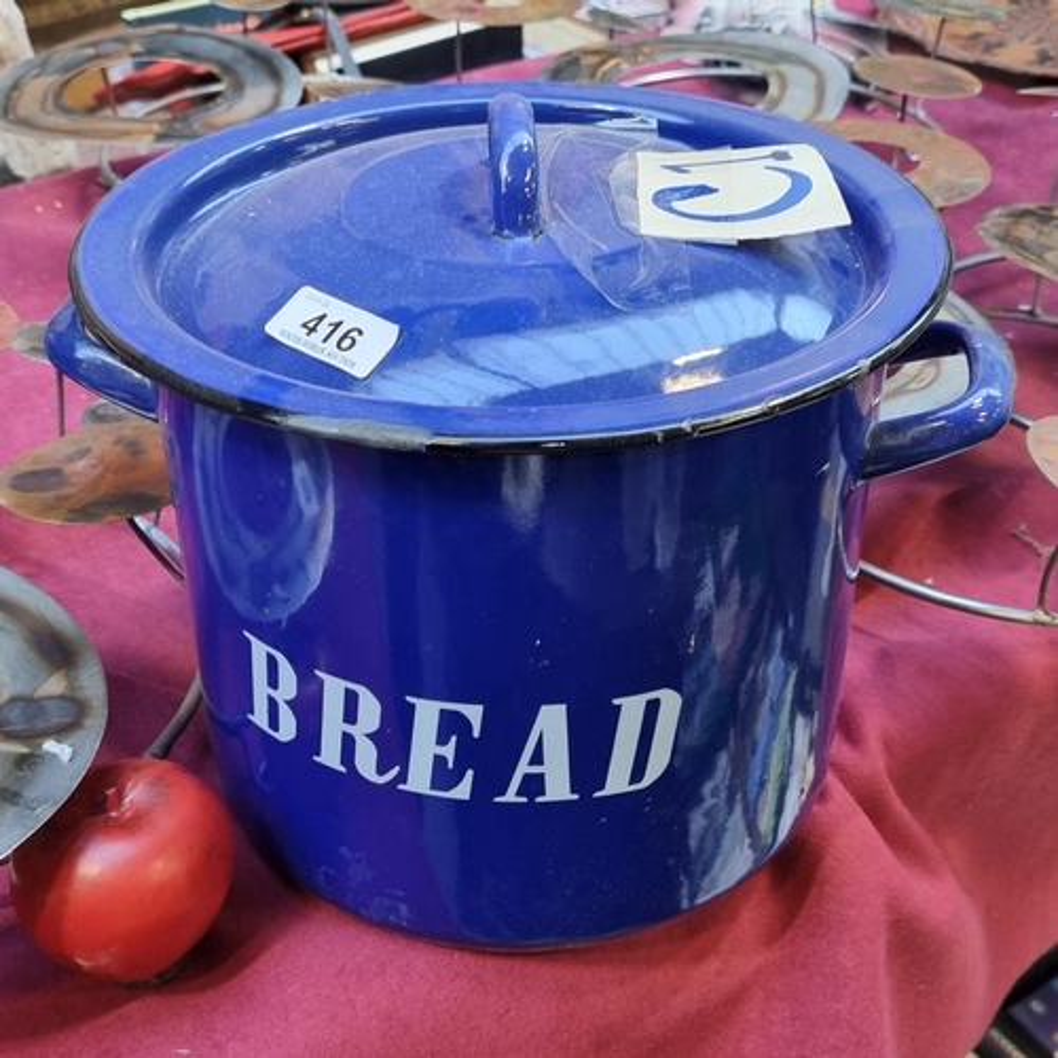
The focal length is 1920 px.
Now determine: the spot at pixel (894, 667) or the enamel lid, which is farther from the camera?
The spot at pixel (894, 667)
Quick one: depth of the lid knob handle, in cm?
About 64.8 centimeters
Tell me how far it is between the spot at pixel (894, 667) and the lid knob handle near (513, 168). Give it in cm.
About 34.2 centimeters
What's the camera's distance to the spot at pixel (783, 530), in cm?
About 62.8 centimeters
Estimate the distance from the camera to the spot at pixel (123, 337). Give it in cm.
About 60.4 centimeters
